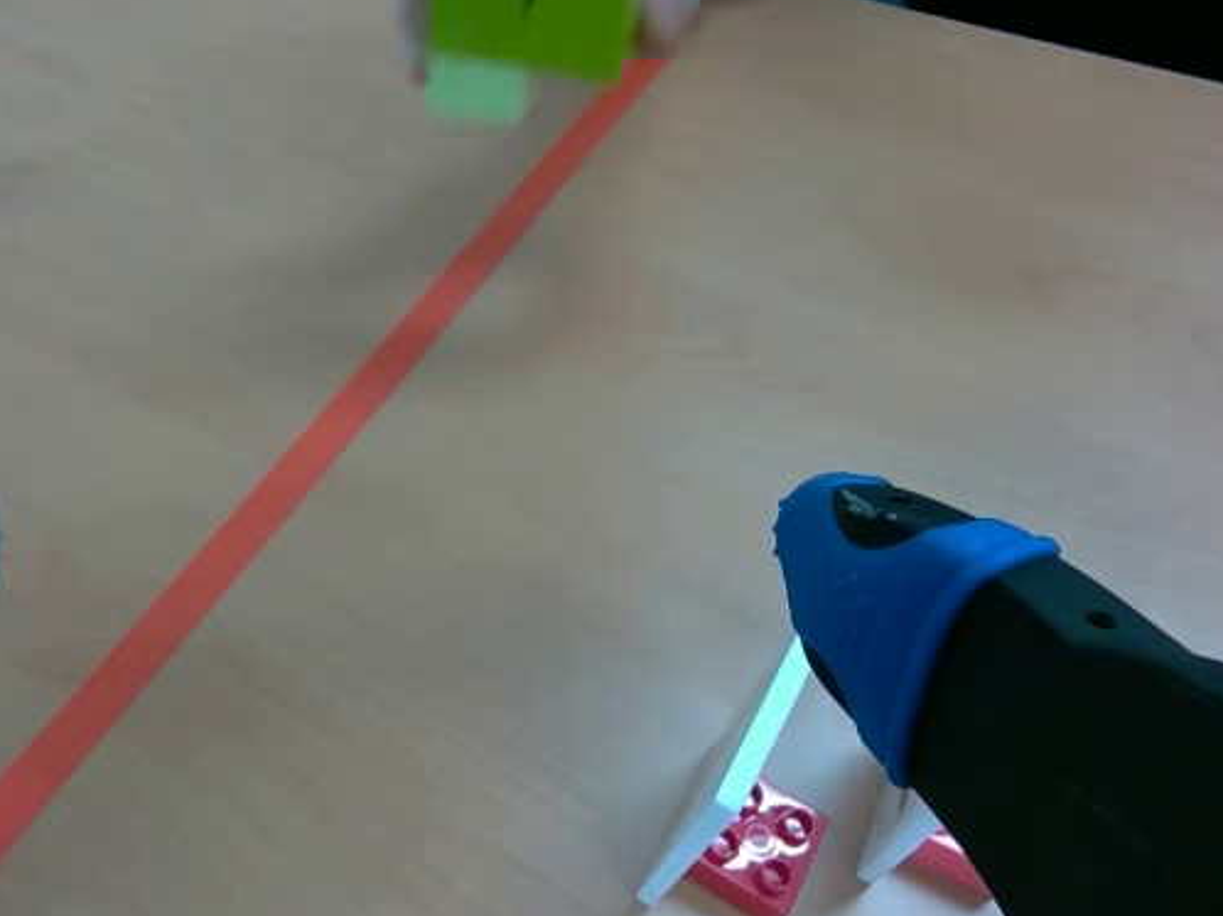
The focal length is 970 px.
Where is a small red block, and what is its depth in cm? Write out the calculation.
Position in the image: (755, 865)
Edge pixels: (730, 905), (795, 801)
Span in the image = √((795 - 730)² + (905 - 801)²) = 123 px
True span ≈ 3.6 cm
Distance = focal length × true span / span in the image = 970 × 3.6 / 123 = 28.4 cm
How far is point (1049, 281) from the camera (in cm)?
42.9
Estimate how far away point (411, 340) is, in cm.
42.1
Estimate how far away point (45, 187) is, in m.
0.489
